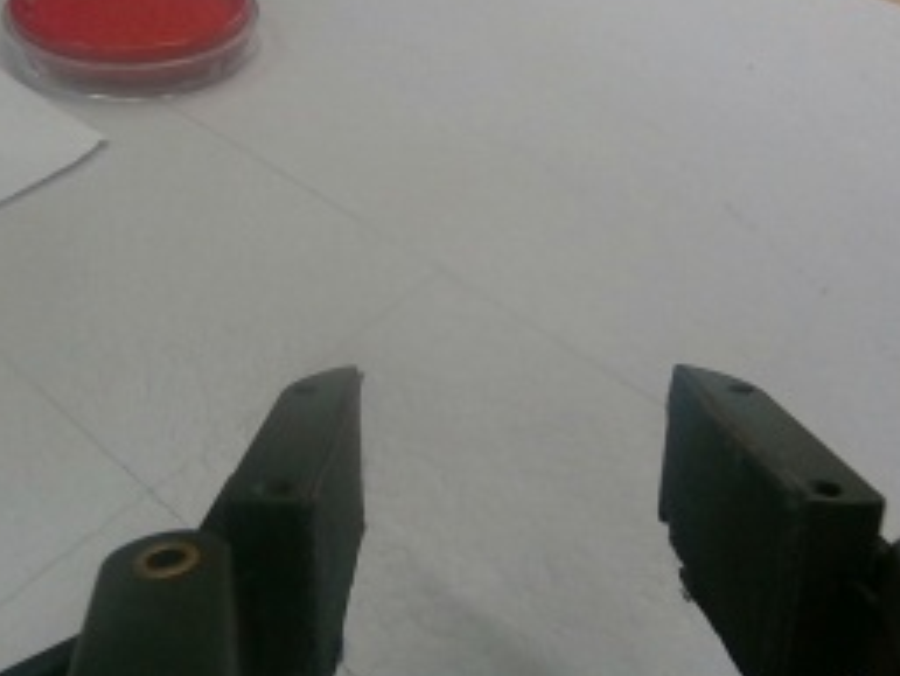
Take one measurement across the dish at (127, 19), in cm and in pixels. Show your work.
Real size ≈ 7.3 cm
Edge pixels: (8, 29), (250, 29)
Size in the image = 250 − 8 = 242 px
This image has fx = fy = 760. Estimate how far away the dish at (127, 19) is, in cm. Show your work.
Depth = focal length × real size / size in the image = 760 × 7.3 / 242 = 22.9 cm
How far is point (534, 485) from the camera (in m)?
0.160
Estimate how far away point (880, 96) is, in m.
0.288
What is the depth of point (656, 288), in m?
0.204
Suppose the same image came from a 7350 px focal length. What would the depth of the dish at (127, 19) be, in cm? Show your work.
Depth = focal length × real size / size in the image = 7350 × 7.3 / 242 = 221.7 cm
